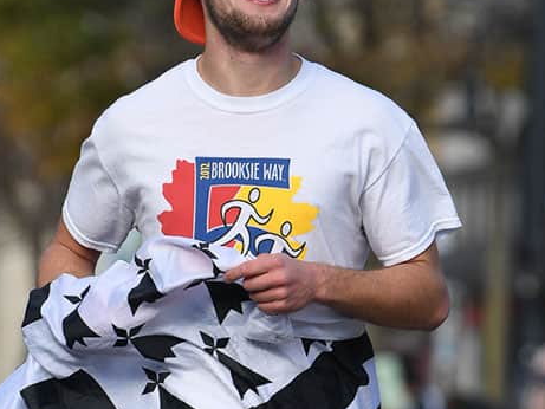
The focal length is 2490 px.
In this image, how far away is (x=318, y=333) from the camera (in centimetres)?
444

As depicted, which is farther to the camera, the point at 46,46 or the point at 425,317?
the point at 46,46

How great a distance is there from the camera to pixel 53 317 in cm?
433

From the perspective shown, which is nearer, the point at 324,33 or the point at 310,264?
the point at 310,264

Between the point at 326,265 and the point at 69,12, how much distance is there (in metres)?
21.0

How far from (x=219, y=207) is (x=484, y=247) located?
4265 cm

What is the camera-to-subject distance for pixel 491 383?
92.2 ft

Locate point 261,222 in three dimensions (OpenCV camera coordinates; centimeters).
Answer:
(-2, 3, 443)

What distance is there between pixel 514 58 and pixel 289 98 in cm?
2313

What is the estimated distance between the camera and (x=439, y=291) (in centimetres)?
448

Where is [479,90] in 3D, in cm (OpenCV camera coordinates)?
(228, -126, 2736)

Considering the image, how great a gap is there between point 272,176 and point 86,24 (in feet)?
69.2

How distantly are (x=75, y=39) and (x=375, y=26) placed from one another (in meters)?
3.68

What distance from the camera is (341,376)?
176 inches

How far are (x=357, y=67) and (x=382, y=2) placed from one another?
1.04 m

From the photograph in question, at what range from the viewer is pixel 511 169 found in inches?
1397

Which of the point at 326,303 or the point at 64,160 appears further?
the point at 64,160

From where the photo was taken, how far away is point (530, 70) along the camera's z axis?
60.9ft

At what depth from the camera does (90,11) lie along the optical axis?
25443 mm

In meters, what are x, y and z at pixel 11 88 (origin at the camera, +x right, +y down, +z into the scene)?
(-2.77, -1.24, 26.40)

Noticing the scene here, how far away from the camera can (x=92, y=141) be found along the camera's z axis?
15.1ft
